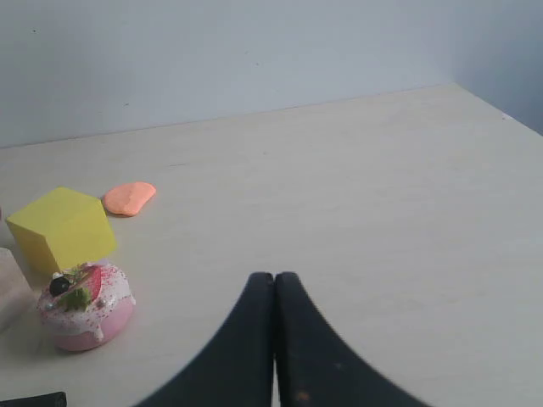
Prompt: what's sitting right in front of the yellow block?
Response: a pink cake-like thing with fruit on top

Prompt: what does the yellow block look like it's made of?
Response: foam or sponge, maybe

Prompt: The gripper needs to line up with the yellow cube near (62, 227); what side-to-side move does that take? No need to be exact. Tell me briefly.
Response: About 0.18 metres left.

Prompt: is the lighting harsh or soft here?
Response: soft and even

